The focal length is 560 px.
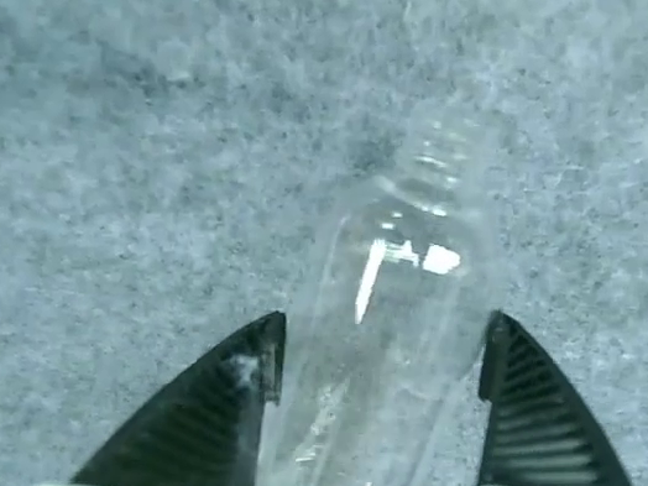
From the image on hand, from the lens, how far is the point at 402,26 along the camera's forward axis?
0.386ft

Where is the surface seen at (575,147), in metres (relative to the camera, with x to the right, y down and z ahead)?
(0.058, -0.022, 0.125)

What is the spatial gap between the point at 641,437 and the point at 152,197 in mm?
150

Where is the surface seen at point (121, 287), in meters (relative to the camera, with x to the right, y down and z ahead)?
(-0.052, 0.011, 0.148)

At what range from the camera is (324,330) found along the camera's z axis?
14.3 centimetres

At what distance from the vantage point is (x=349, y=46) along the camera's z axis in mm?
120

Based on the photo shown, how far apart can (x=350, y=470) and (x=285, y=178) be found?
0.085 m

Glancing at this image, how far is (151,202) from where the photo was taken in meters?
0.137

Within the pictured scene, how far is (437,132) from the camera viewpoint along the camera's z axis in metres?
0.126

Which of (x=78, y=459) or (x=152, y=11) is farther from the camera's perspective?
(x=78, y=459)

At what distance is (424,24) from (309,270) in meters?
0.064

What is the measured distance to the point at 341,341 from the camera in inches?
5.66

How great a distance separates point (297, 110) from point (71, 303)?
3.14 inches

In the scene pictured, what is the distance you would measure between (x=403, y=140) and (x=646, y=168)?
0.057m

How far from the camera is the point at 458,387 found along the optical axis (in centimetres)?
15.0

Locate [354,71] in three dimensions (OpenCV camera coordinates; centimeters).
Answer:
(0.7, -3.8, 12.2)

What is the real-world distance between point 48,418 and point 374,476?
0.095 m

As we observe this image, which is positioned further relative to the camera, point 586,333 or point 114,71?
point 586,333

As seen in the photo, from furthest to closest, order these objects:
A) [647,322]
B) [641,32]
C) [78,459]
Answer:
1. [78,459]
2. [647,322]
3. [641,32]

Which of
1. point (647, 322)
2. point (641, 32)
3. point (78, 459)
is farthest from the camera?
point (78, 459)

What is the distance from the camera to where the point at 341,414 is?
15.2 centimetres

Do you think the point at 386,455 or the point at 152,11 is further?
the point at 386,455

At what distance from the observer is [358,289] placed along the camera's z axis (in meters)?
0.138
